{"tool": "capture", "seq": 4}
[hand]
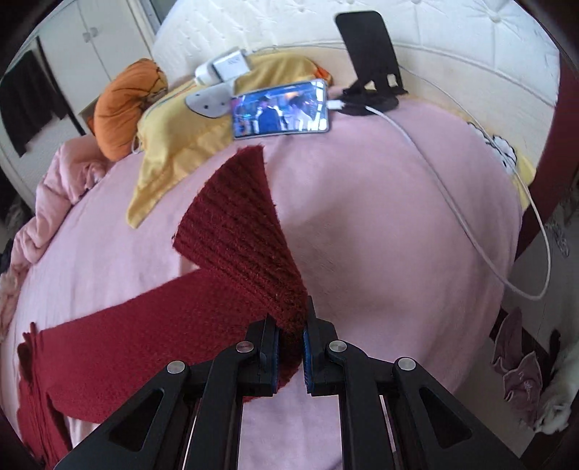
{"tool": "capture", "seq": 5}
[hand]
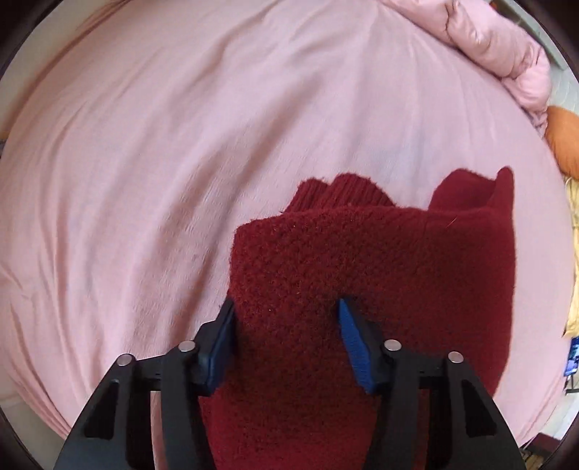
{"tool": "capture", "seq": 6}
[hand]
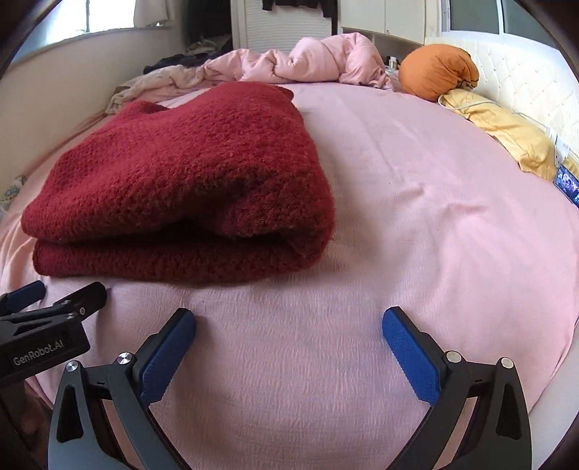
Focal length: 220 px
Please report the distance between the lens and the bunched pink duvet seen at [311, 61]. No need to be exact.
66 cm

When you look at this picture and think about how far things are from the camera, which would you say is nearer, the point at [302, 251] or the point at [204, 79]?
The point at [302, 251]

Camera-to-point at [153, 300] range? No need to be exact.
11 cm

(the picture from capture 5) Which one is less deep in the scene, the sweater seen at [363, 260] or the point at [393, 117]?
The sweater seen at [363, 260]

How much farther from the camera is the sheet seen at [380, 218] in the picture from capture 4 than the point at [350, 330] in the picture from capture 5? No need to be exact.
8 cm

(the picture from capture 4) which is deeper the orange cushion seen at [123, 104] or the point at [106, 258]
The orange cushion seen at [123, 104]

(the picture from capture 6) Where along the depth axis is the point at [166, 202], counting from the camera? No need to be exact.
9 cm

